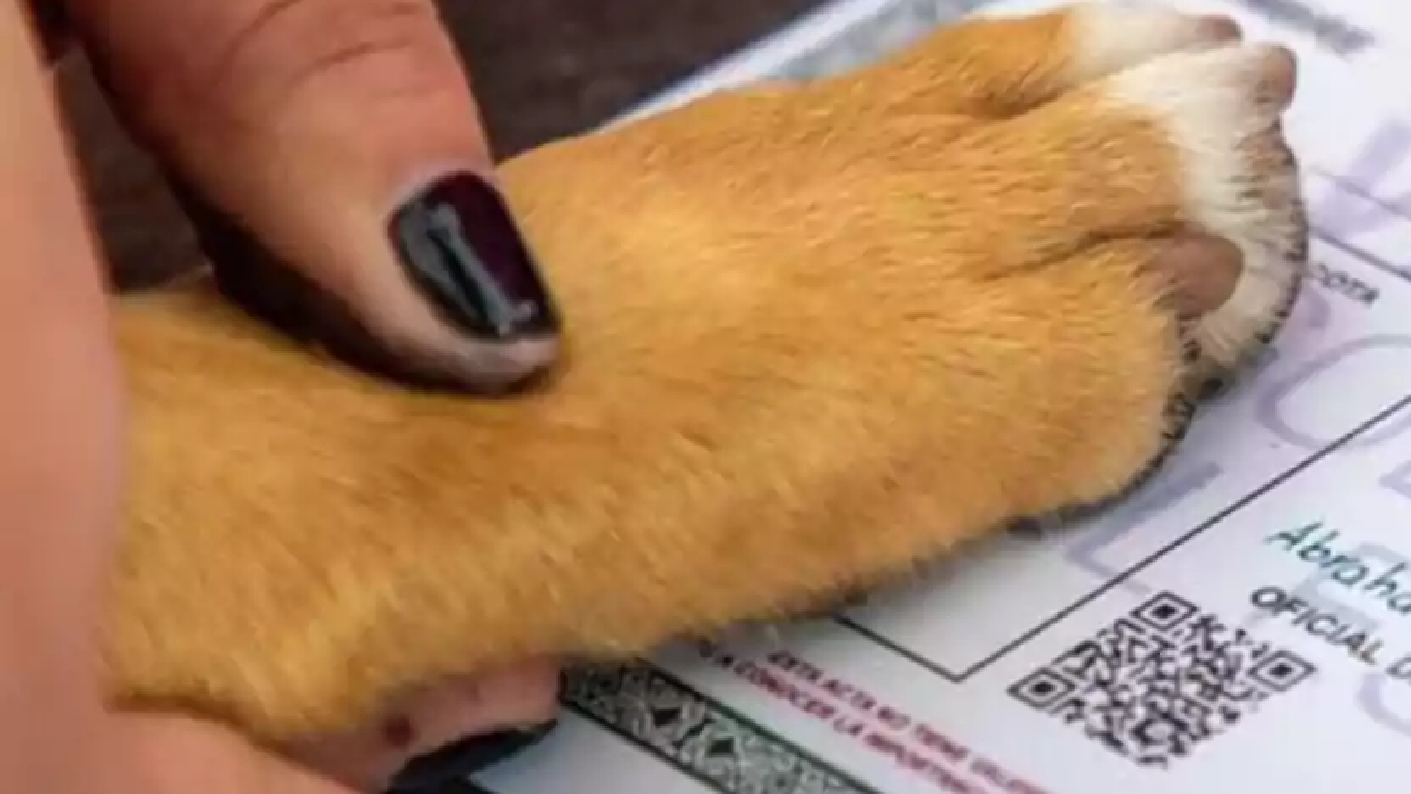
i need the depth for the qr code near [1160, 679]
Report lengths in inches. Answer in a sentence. It's about 14.1in away.
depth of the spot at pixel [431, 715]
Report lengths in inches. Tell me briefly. About 13.6in.
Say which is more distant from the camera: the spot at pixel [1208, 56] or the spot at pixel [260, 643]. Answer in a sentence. My answer is the spot at pixel [1208, 56].
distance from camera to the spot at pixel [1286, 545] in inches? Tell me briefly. About 14.6in from the camera.
